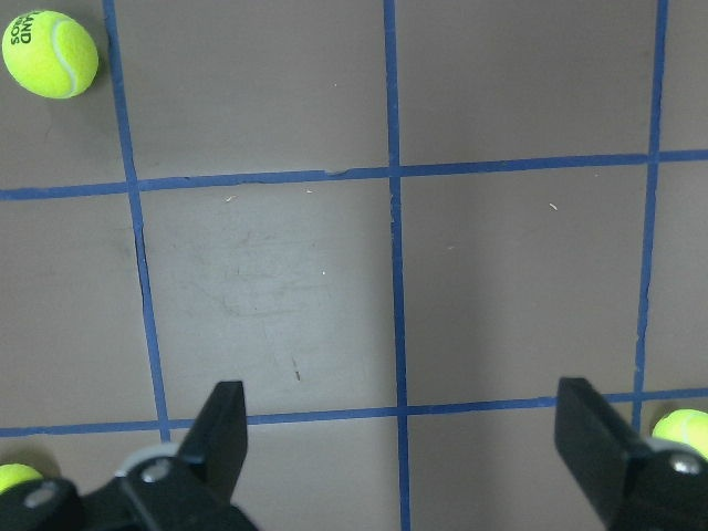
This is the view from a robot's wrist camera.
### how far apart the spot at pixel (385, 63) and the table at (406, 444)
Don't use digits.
Three hundred seventy-one millimetres

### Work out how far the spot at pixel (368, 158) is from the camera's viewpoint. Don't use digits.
Four hundred seventy-one millimetres

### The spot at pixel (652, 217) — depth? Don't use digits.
Four hundred eighty-eight millimetres

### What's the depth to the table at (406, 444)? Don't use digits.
Five hundred thirty-two millimetres

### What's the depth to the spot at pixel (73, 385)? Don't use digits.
Five hundred ten millimetres

